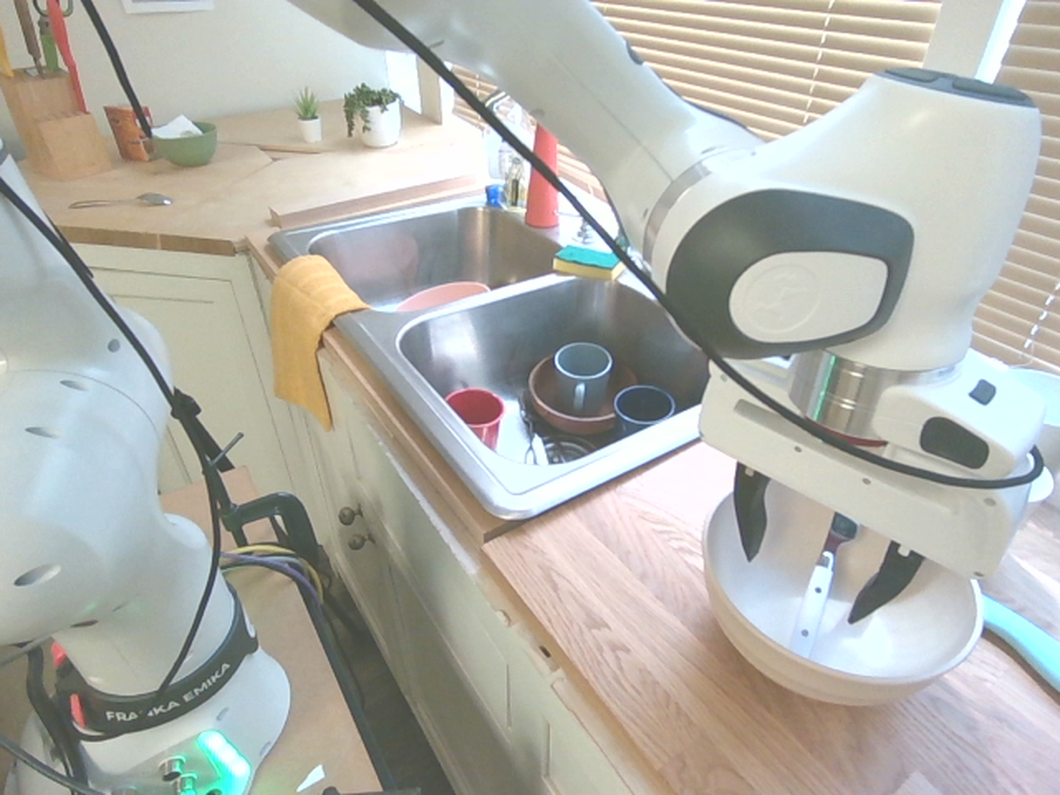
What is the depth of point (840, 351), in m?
0.347
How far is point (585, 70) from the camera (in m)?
0.342
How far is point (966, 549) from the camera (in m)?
0.364
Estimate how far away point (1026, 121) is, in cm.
27.3
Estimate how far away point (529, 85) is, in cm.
34.2
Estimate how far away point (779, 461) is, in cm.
43.5
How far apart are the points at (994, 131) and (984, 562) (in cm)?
22.7
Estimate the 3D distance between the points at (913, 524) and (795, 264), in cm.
19.9
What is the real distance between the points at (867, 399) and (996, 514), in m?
0.087
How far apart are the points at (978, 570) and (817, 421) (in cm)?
11.7
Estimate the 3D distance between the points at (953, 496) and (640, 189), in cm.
24.2
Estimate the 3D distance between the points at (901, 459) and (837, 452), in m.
0.040
